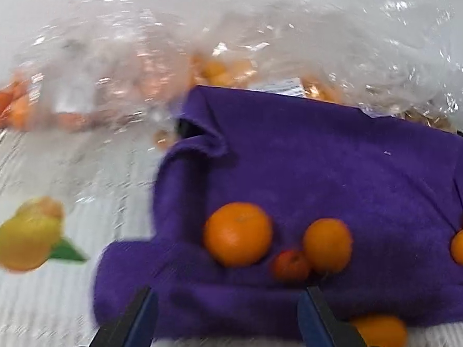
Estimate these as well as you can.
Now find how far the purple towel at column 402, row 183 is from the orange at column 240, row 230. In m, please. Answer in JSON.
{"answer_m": 0.190}
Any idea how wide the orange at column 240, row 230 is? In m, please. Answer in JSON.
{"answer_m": 0.041}
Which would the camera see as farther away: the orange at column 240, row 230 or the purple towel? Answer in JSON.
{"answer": "purple towel"}
